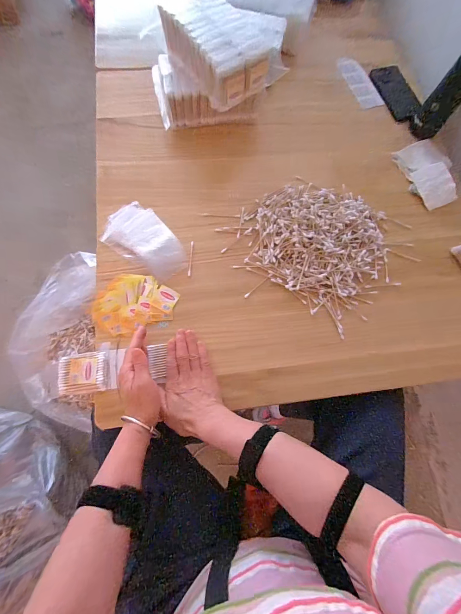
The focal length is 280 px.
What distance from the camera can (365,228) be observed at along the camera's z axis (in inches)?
20.21

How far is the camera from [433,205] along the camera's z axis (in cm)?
52.5

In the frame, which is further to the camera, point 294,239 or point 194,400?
point 294,239

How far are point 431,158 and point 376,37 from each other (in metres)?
0.41

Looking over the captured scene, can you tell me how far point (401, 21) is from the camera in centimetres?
65.1

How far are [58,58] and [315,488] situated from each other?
207.6 cm

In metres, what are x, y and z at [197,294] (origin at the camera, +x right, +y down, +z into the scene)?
(-0.057, -0.021, 0.491)

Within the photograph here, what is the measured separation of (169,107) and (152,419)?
560 mm

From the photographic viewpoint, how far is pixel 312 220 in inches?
20.11

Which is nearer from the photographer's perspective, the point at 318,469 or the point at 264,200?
the point at 318,469

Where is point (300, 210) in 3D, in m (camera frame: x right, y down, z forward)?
(0.127, -0.175, 0.507)

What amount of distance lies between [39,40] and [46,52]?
0.04 meters

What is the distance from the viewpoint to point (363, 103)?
0.62 m

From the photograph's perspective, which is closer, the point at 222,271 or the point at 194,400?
the point at 194,400

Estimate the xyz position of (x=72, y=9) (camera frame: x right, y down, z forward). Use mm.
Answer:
(-761, -1439, 1357)

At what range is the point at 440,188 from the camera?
0.52 meters

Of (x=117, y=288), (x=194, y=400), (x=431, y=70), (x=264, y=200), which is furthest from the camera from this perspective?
(x=431, y=70)

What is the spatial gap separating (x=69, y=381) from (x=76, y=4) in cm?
189.4

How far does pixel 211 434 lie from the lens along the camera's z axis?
14.52 inches

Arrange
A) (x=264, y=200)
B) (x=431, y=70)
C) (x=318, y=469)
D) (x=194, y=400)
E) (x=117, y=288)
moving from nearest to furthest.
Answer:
(x=318, y=469) < (x=194, y=400) < (x=117, y=288) < (x=264, y=200) < (x=431, y=70)

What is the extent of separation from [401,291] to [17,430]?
949mm

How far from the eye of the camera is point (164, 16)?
491 mm

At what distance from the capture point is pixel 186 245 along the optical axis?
1.668 feet
